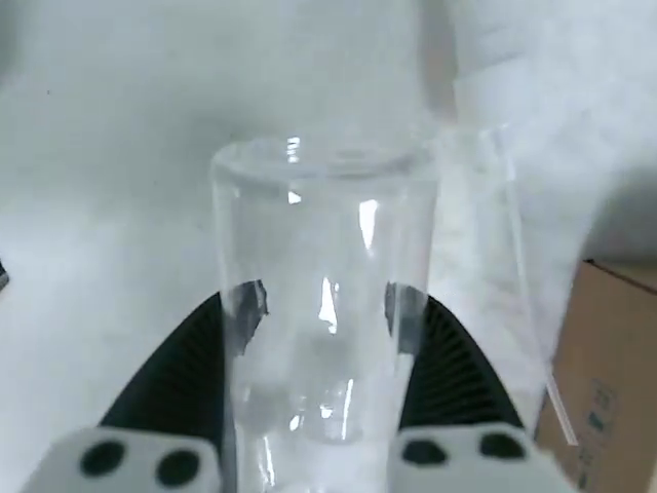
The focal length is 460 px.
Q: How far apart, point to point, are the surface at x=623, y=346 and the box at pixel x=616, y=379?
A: 0.4 in
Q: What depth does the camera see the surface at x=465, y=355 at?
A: 4.1 in
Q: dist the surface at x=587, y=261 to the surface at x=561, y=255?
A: 0.4 in
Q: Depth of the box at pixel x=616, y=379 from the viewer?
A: 5.9 in
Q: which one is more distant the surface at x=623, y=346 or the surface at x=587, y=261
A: the surface at x=587, y=261
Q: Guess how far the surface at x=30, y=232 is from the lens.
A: 6.0 in
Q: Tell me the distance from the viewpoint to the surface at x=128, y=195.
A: 6.0 in
